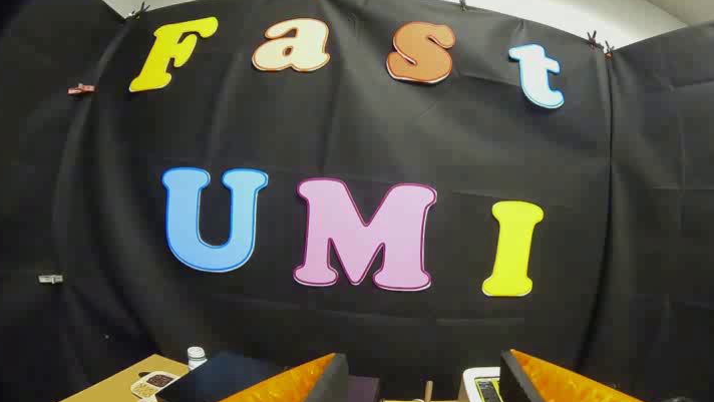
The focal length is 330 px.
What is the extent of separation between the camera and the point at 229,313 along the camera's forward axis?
2.751 feet

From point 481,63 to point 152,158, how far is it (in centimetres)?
108.7

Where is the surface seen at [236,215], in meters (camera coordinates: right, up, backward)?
(-0.337, -0.039, -0.868)

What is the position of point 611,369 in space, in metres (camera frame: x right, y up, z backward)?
(0.740, -0.596, -0.644)

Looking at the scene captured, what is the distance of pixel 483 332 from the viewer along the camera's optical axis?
0.793 m

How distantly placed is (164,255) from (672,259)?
4.762 ft

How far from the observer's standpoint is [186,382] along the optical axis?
1.434ft

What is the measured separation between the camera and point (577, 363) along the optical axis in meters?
0.759

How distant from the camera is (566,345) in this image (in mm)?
769

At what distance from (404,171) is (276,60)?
0.572 meters

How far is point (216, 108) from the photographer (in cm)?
91.1

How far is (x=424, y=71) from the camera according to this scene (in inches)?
35.18

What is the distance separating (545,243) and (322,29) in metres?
1.024

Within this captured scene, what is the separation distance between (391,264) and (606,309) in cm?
70.2

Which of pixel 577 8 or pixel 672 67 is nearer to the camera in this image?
pixel 672 67

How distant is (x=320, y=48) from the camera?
0.919 meters

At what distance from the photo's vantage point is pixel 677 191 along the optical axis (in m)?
0.572

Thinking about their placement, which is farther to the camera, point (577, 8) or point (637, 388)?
point (577, 8)

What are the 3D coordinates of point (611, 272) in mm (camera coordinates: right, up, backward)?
(771, -249, -767)

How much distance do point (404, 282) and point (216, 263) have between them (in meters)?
0.529
